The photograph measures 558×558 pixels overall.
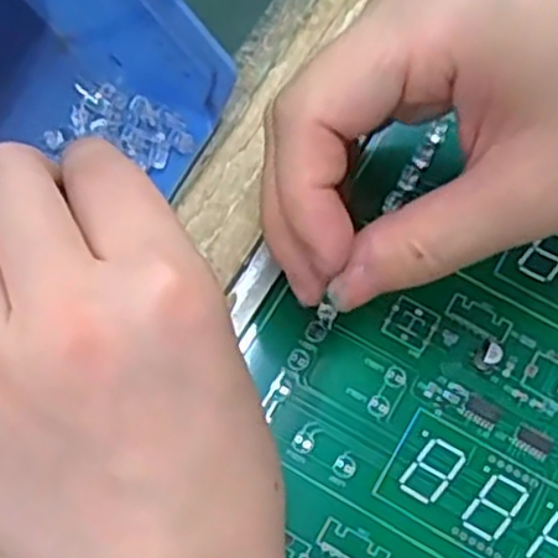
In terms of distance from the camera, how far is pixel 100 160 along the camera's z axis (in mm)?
203

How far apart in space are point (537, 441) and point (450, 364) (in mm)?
32

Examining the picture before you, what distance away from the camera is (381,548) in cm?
22.5

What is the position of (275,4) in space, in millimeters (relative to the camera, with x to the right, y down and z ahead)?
(-2, -87, 279)

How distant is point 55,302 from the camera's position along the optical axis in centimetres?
17.0

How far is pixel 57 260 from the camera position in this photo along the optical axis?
0.17 m

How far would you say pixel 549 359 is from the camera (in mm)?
251

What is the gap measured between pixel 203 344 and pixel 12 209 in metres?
0.05

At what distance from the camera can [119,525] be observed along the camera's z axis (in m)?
0.17

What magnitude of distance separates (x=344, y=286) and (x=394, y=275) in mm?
13

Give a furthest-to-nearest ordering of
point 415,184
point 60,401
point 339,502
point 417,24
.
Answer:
point 415,184
point 339,502
point 417,24
point 60,401

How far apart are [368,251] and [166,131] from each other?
0.07 metres

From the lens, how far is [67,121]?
25.3 centimetres

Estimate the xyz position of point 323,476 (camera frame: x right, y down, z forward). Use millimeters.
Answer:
(12, 55, 232)

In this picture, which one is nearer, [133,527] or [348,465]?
[133,527]

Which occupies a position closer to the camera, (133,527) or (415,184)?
(133,527)

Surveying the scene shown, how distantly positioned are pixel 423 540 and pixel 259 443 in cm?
6.4

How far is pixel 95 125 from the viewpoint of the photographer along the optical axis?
0.841 ft

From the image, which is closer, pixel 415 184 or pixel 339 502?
pixel 339 502

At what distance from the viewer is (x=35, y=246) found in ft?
0.57

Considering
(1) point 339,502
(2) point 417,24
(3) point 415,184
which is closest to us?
(2) point 417,24

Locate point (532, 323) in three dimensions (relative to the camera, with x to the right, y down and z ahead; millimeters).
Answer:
(75, 14, 255)

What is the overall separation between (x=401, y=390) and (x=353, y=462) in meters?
0.03
